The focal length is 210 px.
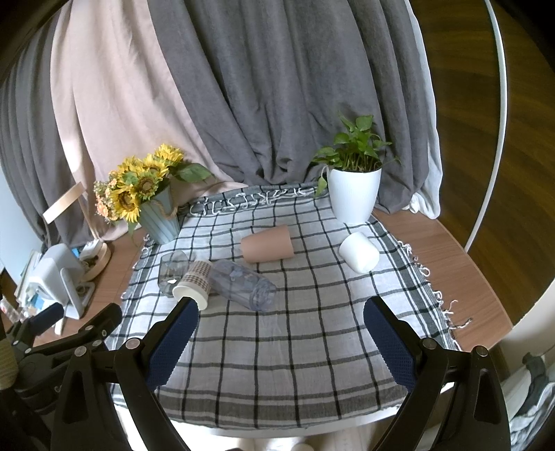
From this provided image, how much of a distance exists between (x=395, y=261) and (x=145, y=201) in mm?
618

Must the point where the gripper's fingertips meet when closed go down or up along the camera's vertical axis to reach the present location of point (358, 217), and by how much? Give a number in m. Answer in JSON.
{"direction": "up", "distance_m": 0.092}

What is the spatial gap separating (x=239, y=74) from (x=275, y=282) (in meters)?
0.516

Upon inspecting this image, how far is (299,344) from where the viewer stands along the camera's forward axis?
1.051 feet

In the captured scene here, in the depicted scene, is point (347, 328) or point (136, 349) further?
point (347, 328)

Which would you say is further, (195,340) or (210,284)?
(210,284)

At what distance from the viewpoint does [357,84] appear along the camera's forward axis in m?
0.403

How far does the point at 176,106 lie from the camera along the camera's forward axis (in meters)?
0.509

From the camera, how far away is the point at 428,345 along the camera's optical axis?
0.204 feet

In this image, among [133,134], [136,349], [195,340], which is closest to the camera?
[136,349]

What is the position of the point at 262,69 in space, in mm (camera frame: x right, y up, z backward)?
(-48, 455, -443)

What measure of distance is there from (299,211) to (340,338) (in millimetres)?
388

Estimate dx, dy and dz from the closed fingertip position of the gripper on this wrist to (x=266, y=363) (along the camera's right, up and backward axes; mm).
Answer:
(-23, -163, -170)

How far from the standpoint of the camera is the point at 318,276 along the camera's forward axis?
1.406 feet

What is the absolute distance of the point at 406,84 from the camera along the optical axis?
35.7 cm

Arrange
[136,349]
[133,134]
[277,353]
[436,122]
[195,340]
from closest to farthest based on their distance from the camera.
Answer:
[136,349]
[277,353]
[195,340]
[436,122]
[133,134]

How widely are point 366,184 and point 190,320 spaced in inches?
18.22

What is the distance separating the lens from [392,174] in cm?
52.1

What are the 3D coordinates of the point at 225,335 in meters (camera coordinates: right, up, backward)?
(-0.097, -0.174, -0.347)

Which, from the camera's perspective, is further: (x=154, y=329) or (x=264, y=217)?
(x=264, y=217)

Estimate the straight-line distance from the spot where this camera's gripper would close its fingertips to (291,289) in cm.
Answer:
29.1

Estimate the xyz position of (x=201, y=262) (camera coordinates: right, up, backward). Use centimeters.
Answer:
(-16.5, -4.9, -42.3)

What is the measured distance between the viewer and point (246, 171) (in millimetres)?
627

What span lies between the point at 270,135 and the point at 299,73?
20.7 centimetres

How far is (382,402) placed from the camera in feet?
0.708

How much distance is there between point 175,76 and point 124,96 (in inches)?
7.04

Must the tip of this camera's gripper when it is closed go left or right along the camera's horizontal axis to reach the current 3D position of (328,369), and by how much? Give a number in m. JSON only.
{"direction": "right", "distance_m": 0.073}
